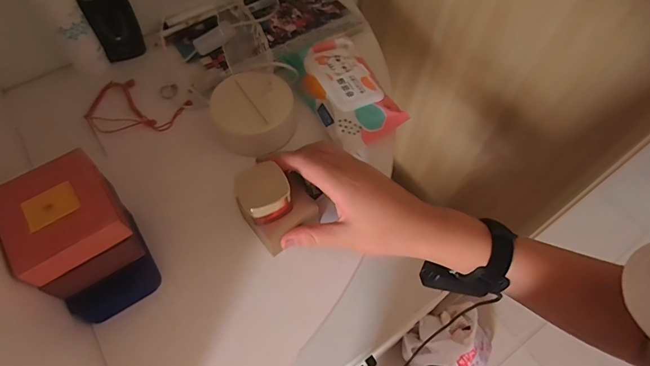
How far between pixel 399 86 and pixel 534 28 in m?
0.302

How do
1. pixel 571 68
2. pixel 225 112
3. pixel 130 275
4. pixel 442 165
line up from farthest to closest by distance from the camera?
pixel 442 165 → pixel 571 68 → pixel 225 112 → pixel 130 275

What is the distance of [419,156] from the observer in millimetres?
850

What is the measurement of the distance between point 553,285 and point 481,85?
1.143ft

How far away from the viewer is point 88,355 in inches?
13.81

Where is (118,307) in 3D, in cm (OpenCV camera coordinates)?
(-18.9, 11.3, 36.7)

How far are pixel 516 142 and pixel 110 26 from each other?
24.08 inches

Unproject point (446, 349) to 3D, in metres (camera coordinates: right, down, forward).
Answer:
(0.369, 0.506, 1.222)

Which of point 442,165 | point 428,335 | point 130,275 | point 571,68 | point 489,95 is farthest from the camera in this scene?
point 428,335

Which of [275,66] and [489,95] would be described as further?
[489,95]

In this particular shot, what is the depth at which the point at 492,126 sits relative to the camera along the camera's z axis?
0.668 meters

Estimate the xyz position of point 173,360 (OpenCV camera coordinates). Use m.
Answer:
(-0.139, 0.163, 0.371)

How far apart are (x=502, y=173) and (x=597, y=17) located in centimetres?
32.1

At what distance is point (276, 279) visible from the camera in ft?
1.337

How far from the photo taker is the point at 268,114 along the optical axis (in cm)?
44.2

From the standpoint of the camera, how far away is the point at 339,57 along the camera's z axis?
489mm

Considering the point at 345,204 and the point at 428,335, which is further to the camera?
the point at 428,335

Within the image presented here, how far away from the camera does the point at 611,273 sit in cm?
38.0

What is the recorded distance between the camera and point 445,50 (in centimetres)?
64.6

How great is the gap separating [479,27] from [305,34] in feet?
0.817

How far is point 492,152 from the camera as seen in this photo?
70.2cm

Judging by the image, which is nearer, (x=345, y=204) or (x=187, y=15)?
(x=345, y=204)

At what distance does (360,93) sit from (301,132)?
84mm
